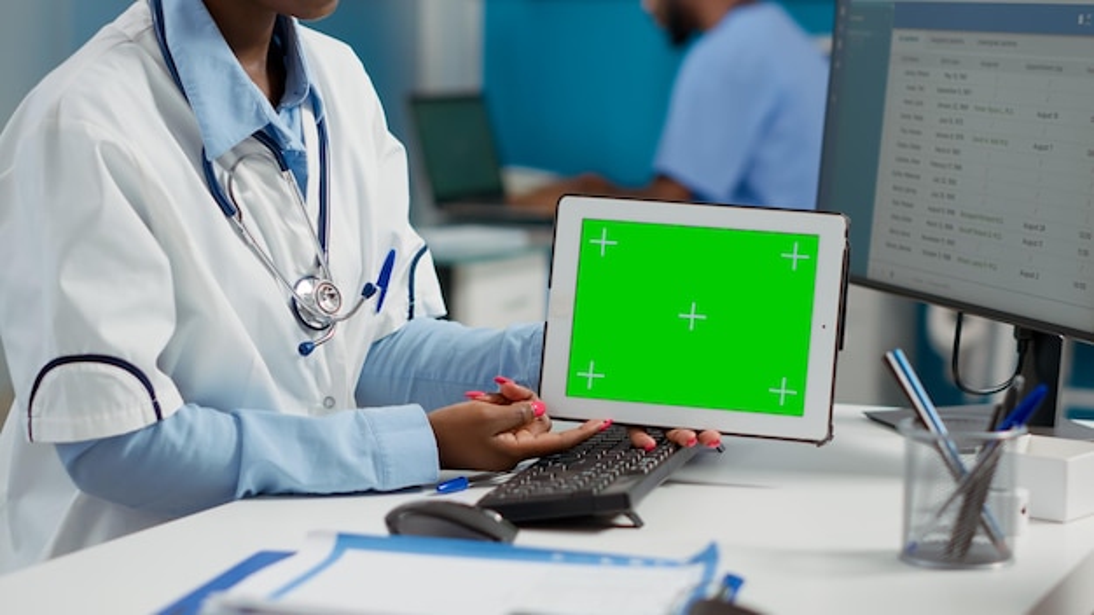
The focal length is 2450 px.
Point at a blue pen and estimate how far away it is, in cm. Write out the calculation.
Position in the image: (467, 481)
Endpoints: (437, 488), (509, 472)
Span in pixels = √((509 − 437)² + (488 − 472)²) = 74 px
True span ≈ 5.9 cm
Depth = focal length × true span ÷ span in pixels = 2450 × 5.9 ÷ 74 = 195.3 cm
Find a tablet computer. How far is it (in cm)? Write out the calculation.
Position in the image: (694, 315)
Endpoints: (551, 304), (841, 329)
Span in pixels = √((841 − 551)² + (329 − 304)²) = 291 px
True span ≈ 24.3 cm
Depth = focal length × true span ÷ span in pixels = 2450 × 24.3 ÷ 291 = 204.6 cm
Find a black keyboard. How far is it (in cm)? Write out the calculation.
Position in the image: (588, 479)
Endpoints: (479, 505), (698, 449)
Span in pixels = √((698 − 479)² + (505 − 449)²) = 226 px
True span ≈ 17.5 cm
Depth = focal length × true span ÷ span in pixels = 2450 × 17.5 ÷ 226 = 189.7 cm
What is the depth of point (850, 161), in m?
2.34
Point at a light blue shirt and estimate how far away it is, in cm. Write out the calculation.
Position in the image: (308, 444)
Endpoints: (84, 490), (539, 357)
Span in pixels = √((539 − 84)² + (490 − 357)²) = 474 px
True span ≈ 38.0 cm
Depth = focal length × true span ÷ span in pixels = 2450 × 38.0 ÷ 474 = 196.4 cm
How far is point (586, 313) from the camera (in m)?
2.07
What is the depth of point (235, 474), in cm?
195.5
